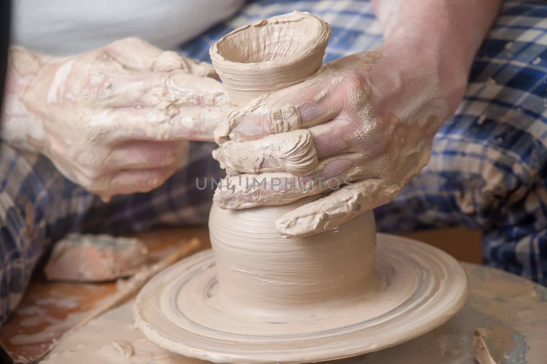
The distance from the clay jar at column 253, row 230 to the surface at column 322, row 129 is 8 cm.
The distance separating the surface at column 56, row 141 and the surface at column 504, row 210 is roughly 40 cm.
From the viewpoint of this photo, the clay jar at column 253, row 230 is 56 cm away.
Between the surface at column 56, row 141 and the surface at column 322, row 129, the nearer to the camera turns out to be the surface at column 322, row 129.
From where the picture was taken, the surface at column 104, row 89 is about 65 cm away.
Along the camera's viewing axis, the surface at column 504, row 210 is 77 cm out.
